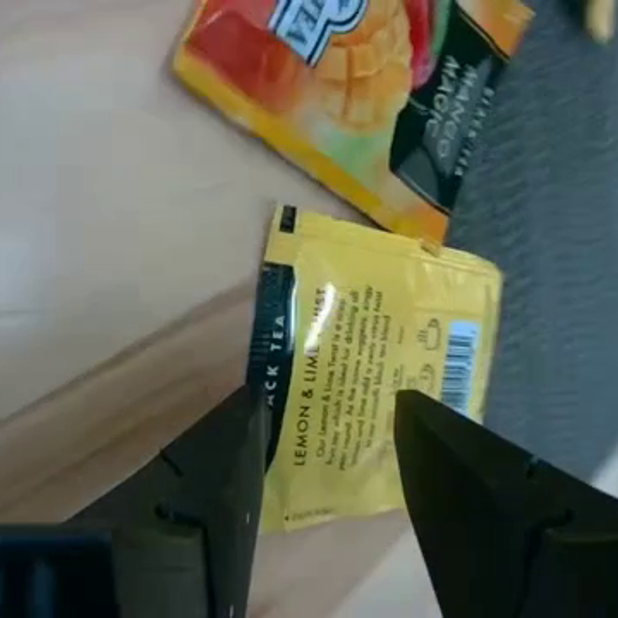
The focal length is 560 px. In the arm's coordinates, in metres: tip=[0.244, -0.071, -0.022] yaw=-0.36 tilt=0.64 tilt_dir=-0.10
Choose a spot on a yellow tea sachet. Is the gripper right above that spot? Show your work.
Yellow tea sachet: pixel (376, 381)
Where the gripper would land: (313, 402)
Error right in the image: about 0.017 m
Error up in the image: about 0.001 m
Image right, in the arm's axes = (cos(yaw), sin(yaw)) = (cos(-0.36), sin(-0.36)) = (0.936, -0.352)
Image up, in the arm's axes = (-sin(yaw), cos(yaw)) = (0.352, 0.936)
Move = error right * image right + error up * image up = 0.017 * (0.936, -0.352) + 0.001 * (0.352, 0.936) = (0.016, -0.005) m
Goal = tip + move = (0.244, -0.071) + (0.016, -0.005) = (0.260, -0.076) m
Distance to move = sqrt(0.016^2 + (-0.005)^2) = 0.017 m
Lined up (within 0.02 m)? 0.017 < 0.02, so yes
